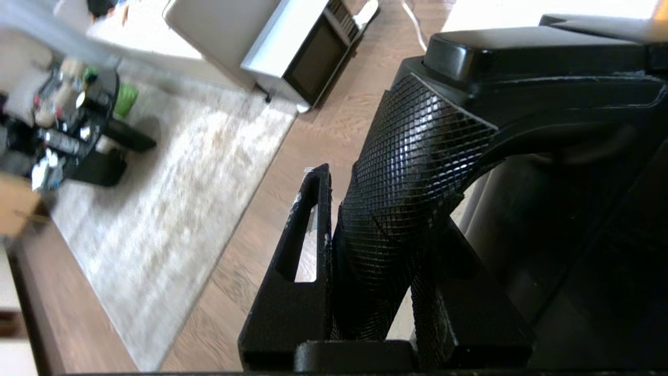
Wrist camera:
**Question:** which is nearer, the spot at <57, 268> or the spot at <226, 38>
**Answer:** the spot at <226, 38>

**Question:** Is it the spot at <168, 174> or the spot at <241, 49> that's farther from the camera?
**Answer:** the spot at <168, 174>

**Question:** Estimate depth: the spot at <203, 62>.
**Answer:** 171 centimeters

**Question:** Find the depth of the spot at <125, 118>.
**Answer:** 292 centimeters

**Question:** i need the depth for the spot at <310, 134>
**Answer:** 170 centimeters

